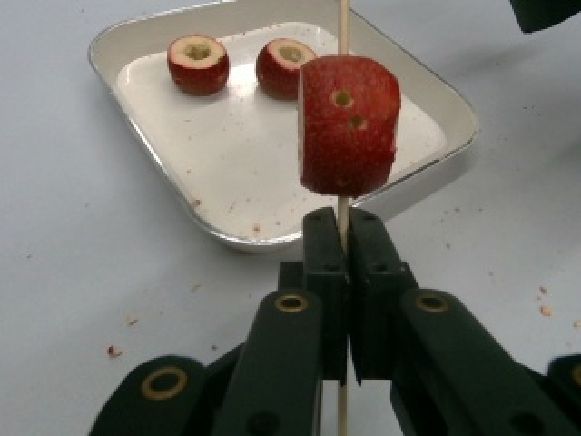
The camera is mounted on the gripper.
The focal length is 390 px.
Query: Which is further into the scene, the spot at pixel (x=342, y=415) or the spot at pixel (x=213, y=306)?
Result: the spot at pixel (x=213, y=306)
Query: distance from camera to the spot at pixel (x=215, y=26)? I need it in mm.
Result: 223 mm
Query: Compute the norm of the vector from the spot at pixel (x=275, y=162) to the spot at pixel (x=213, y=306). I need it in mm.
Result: 71 mm
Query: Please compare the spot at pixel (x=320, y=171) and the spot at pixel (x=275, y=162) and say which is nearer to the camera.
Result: the spot at pixel (x=320, y=171)
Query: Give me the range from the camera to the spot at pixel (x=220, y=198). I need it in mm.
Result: 161 mm
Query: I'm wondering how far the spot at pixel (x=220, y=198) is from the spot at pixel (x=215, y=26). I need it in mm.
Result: 119 mm
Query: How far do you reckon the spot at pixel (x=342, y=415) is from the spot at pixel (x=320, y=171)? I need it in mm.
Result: 56 mm
